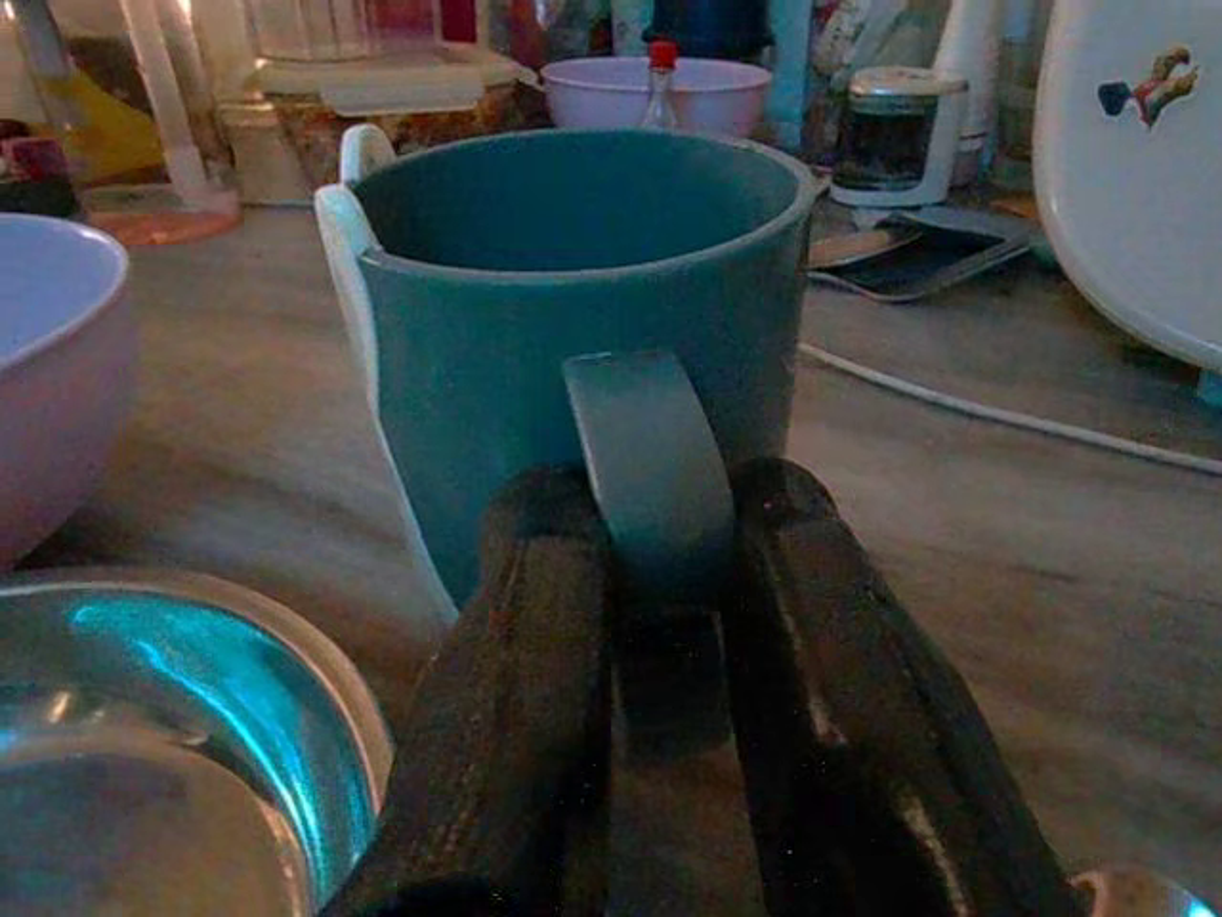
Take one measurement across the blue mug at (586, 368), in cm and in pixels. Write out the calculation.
Real size ~ 6.4 cm
Edge pixels: (366, 364), (793, 373)
Size in the image = sqrt((793 - 366)**2 + (373 - 364)**2) = 427 px
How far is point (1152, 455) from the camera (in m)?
0.221
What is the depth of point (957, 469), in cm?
22.1
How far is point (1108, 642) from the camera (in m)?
0.164
